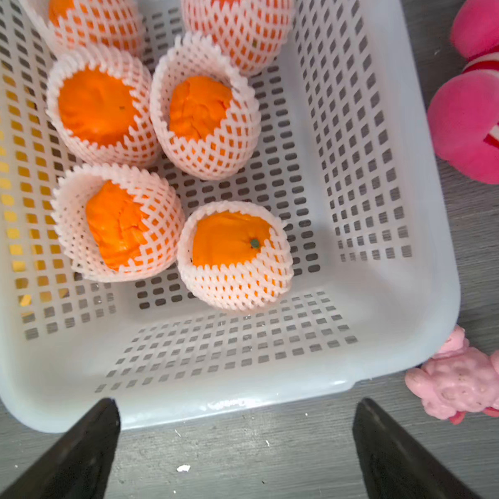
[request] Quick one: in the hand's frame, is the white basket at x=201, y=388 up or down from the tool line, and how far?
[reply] 0.051 meters down.
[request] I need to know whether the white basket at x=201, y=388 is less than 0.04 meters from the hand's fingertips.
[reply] No.
